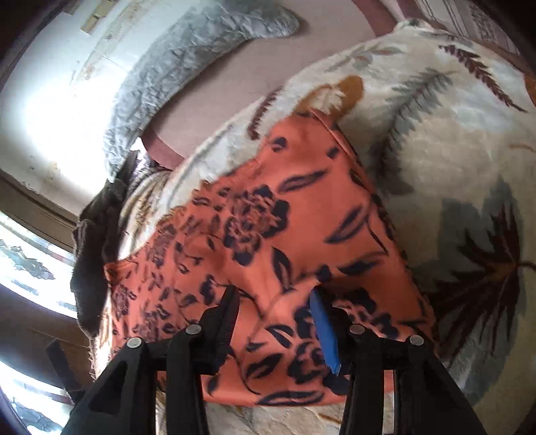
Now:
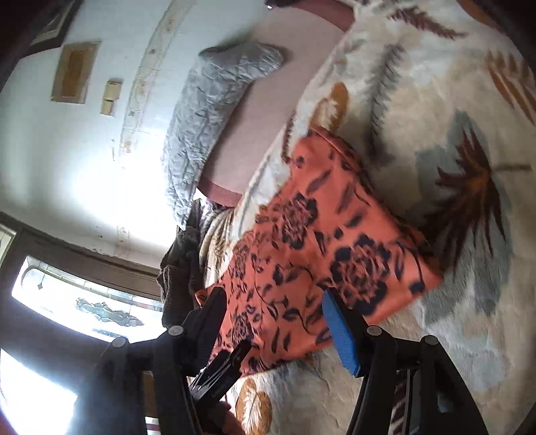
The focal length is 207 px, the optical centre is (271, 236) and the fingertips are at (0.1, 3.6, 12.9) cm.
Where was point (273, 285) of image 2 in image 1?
[200, 300]
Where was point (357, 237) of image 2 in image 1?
[353, 290]
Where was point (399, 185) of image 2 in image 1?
[411, 228]
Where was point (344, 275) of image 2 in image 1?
[313, 331]
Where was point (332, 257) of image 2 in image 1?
[302, 301]
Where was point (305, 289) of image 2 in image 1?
[248, 326]
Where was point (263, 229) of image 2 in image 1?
[199, 214]
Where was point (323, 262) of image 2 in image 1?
[281, 301]
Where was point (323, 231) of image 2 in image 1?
[290, 255]
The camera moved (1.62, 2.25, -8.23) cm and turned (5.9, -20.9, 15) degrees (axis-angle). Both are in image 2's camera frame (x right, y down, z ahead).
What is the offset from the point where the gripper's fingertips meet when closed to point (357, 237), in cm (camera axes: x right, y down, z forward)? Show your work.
In image 1: (353, 290)
Lens distortion: small
Corrected for the turn = (353, 290) rotated by (-5.9, 20.9, -15) degrees = (485, 290)
Shift in x = 485 − 357 = 128 px
Pixels from centre = 485 − 271 = 214 px
Depth = (focal length × move right − pixels from centre × move ahead) ÷ shift = (207 × 1.62 − 214 × (-8.23)) ÷ 128 = (335.34 − (-1761.22)) ÷ 128 = 2096.56 ÷ 128 = 16.4 cm
Right of the camera ≈ 7.3 cm
Down from the camera ≈ 0.1 cm
From the fingertips = (right, down, depth) − fingertips = (7.3, 0.1, 16.4) − (0.1, 3.6, 12.9) = (7.2, -3.5, 3.5) cm
Would closing now pinch that exact spot? no
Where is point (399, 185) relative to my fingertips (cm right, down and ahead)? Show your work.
In image 1: (411, 228)
Lens distortion: significant, but it mostly cancels in the depth
Corrected for the turn = (411, 228) rotated by (-5.9, 20.9, -15) degrees = (554, 187)
Shift in x = 554 − 399 = 155 px
Pixels from centre = 554 − 271 = 283 px
Depth = (focal length × move right − pixels from centre × move ahead) ÷ shift = (207 × 1.62 − 283 × (-8.23)) ÷ 155 = (335.34 − (-2329.09)) ÷ 155 = 2664.43 ÷ 155 = 17.2 cm
Right of the camera ≈ 12.7 cm
Down from the camera ≈ -5.1 cm
From the fingertips = (right, down, depth) − fingertips = (12.7, -5.1, 17.2) − (0.1, 3.6, 12.9) = (12.6, -8.7, 4.3) cm
Would closing now pinch that exact spot? no
